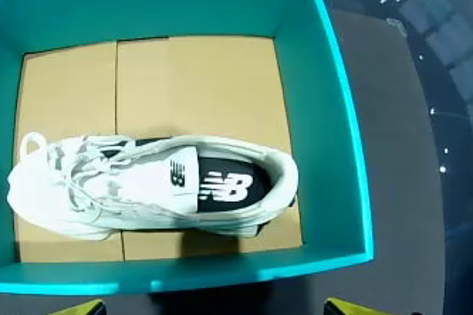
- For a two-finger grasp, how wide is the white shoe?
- Roughly 7.5 cm.
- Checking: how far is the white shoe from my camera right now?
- Roughly 24.0 cm.
